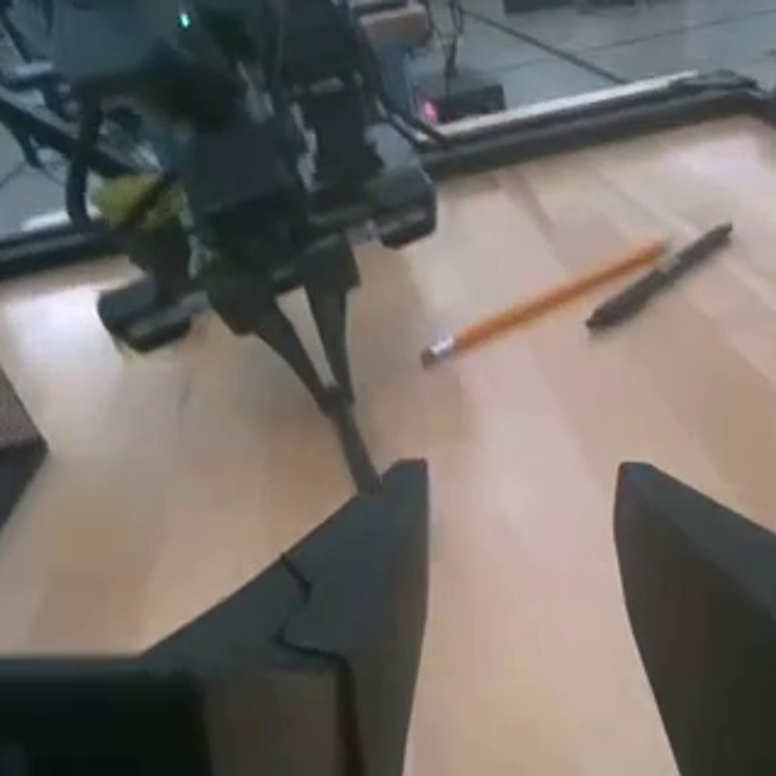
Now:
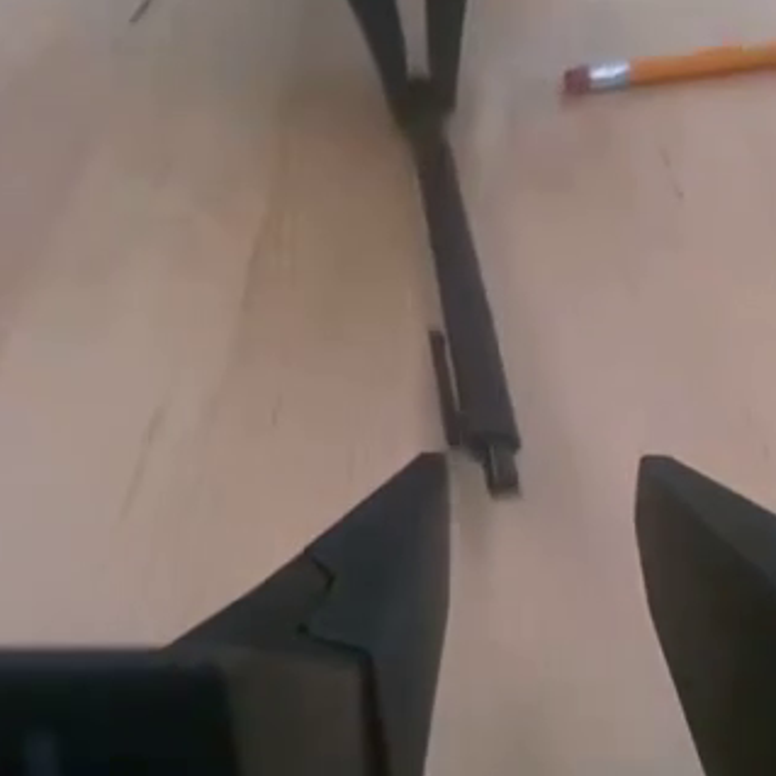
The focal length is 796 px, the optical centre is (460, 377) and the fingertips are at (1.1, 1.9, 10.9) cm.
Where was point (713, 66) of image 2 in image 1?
[507, 319]
